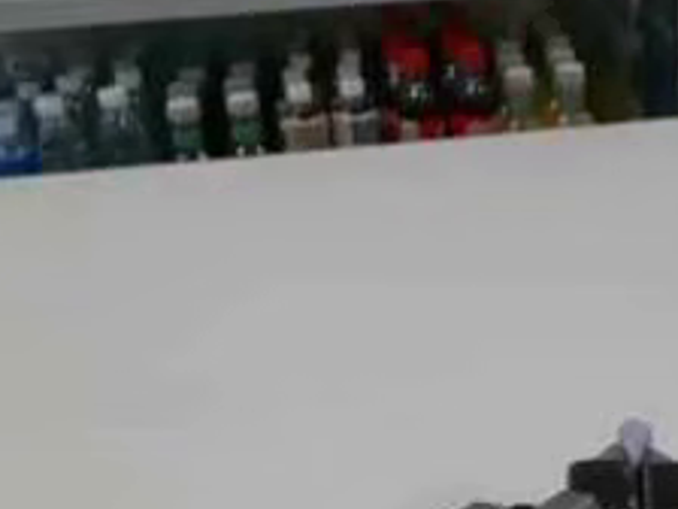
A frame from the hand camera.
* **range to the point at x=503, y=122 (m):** 1.34
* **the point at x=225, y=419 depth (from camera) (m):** 0.35
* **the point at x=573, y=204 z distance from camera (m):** 0.45
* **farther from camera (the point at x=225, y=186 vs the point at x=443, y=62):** point at x=443, y=62
